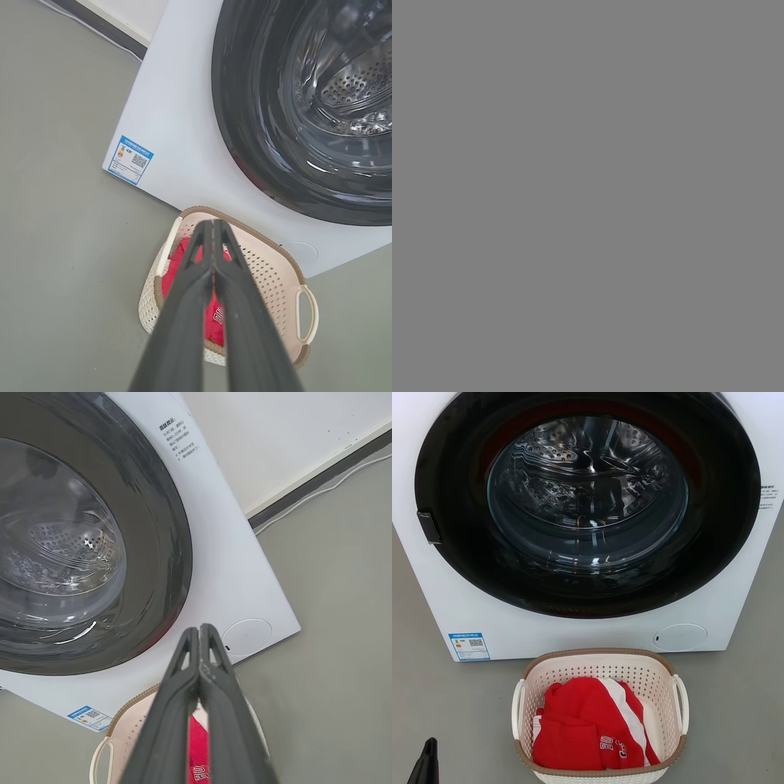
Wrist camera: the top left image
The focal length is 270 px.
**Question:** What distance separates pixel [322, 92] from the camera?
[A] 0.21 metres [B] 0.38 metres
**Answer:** B

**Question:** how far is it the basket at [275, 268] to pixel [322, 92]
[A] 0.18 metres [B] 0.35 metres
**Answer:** B

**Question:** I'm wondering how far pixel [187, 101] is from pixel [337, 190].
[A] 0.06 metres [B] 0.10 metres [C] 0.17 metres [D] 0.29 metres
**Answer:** D

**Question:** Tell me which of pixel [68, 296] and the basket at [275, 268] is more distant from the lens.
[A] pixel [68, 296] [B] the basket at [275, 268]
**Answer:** B

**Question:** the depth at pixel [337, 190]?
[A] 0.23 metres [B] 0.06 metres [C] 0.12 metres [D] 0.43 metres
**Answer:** D

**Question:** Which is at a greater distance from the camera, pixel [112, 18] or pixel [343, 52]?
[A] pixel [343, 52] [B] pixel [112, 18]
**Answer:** B

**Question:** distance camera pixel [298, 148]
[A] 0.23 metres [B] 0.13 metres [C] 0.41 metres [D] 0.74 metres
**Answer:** C

